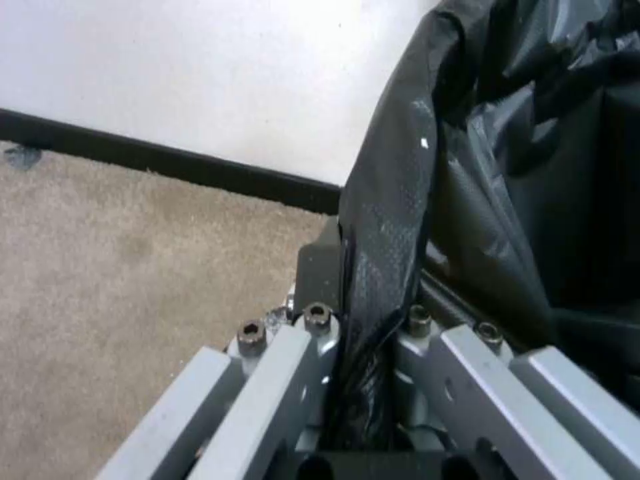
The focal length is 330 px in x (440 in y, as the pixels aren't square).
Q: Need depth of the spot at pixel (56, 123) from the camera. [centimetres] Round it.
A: About 61 cm.
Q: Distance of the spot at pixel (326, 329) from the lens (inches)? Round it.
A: About 4 in.
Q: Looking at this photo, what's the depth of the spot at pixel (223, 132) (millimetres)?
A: About 589 mm.
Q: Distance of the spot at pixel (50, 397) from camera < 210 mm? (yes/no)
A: No.
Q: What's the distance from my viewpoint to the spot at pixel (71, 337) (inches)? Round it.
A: About 18 in.
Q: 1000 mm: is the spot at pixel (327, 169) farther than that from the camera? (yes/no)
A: No.
